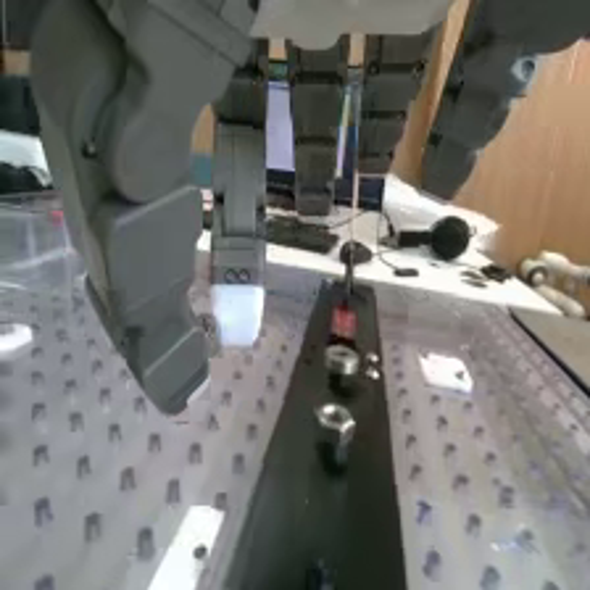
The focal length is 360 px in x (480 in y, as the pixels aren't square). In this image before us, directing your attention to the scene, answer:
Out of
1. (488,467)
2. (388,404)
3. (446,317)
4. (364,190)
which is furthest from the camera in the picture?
(364,190)

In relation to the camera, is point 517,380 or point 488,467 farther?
point 517,380

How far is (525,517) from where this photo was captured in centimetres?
18.7

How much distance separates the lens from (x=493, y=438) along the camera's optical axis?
241mm

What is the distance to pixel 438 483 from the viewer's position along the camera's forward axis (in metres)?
0.20

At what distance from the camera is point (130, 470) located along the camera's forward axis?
18.3 centimetres

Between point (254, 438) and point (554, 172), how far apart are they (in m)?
2.93

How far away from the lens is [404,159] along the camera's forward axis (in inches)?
104.59

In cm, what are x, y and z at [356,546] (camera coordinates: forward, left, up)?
(15.2, -2.5, -8.1)

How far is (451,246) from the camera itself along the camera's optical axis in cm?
105.1

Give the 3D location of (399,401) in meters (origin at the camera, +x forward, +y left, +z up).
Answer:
(0.266, -0.074, -0.060)

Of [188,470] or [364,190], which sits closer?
[188,470]

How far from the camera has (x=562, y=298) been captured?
2.37 meters

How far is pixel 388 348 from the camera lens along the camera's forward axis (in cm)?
34.0

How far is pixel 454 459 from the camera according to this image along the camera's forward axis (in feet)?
0.72

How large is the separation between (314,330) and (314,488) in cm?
16.6

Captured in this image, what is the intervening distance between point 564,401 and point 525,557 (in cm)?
17.3

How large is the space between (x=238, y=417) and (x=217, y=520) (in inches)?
2.66

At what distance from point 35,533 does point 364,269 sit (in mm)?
776

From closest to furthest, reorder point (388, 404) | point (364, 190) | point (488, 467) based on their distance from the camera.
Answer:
point (488, 467)
point (388, 404)
point (364, 190)

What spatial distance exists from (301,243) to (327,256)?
0.270ft

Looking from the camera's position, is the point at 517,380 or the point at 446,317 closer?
the point at 517,380

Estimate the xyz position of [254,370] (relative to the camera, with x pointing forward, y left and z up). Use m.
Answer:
(0.280, 0.035, -0.044)
